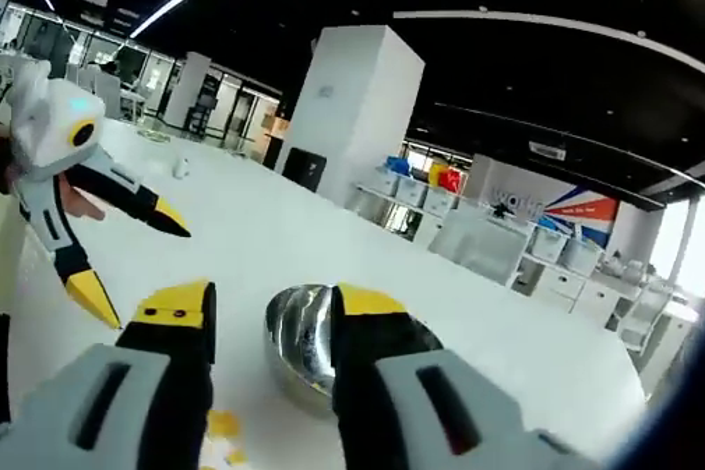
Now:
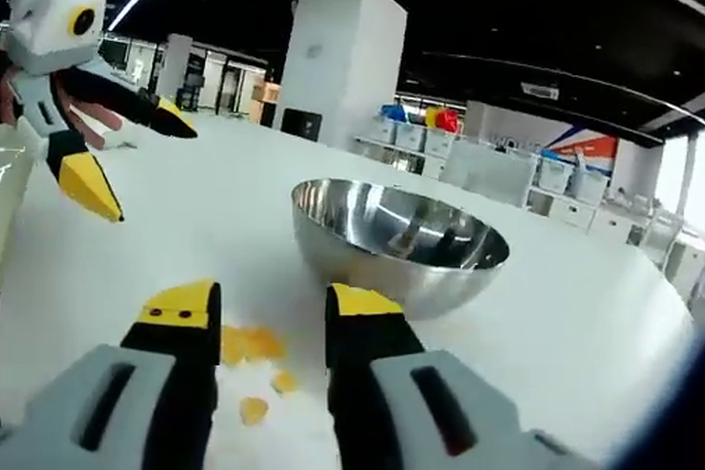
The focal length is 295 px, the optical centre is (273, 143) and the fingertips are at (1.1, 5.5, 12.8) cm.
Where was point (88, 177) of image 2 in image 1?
[91, 293]
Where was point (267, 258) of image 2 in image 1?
[244, 349]
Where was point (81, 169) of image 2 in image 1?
[84, 286]
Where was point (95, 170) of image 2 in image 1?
[96, 286]
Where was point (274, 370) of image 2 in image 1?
[229, 448]
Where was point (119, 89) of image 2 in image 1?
[118, 187]
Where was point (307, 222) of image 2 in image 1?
[276, 337]
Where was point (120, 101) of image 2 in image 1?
[119, 196]
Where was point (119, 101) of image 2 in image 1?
[118, 196]
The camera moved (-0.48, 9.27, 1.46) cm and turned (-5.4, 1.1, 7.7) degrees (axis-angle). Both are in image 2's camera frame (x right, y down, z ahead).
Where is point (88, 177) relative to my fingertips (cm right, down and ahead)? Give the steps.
Same point in image 1: (91, 293)
Lens distortion: too large to triangulate
Depth by eye ≈ 15.5 cm
Right of the camera ≈ -11.4 cm
Down from the camera ≈ 2.1 cm
Offset = (right, down, depth) - fingertips = (-11.4, 2.1, 15.5) - (1.1, 5.5, 12.8) = (-12.5, -3.4, 2.7) cm
Between the fingers? no
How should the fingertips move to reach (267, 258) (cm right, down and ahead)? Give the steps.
Same point in image 1: (244, 349)
Lens distortion: too large to triangulate
Depth by eye ≈ 29.4 cm
Right of the camera ≈ -0.6 cm
Down from the camera ≈ 12.2 cm
Offset = (right, down, depth) - fingertips = (-0.6, 12.2, 29.4) - (1.1, 5.5, 12.8) = (-1.7, 6.7, 16.6) cm
Between the fingers? no
